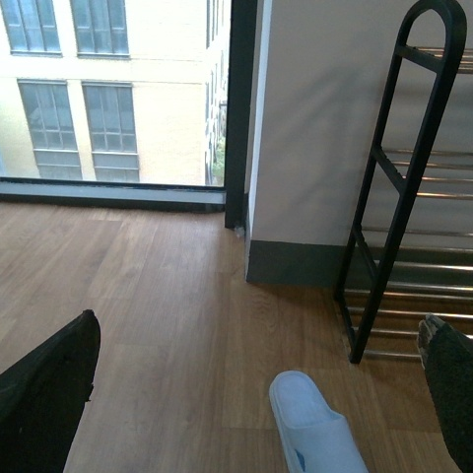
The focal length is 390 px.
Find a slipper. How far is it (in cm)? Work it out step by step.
Position in the image: (317, 442)
Edge pixels: (282, 440), (342, 415)
Span in pixels = √((342 − 282)² + (440 − 415)²) = 65 px
Real span ≈ 9.1 cm
Distance from the camera = focal length × real span / span in pixels = 390 × 9.1 / 65 = 54.6 cm
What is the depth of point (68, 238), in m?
1.078
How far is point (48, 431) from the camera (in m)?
0.076
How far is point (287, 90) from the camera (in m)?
0.666
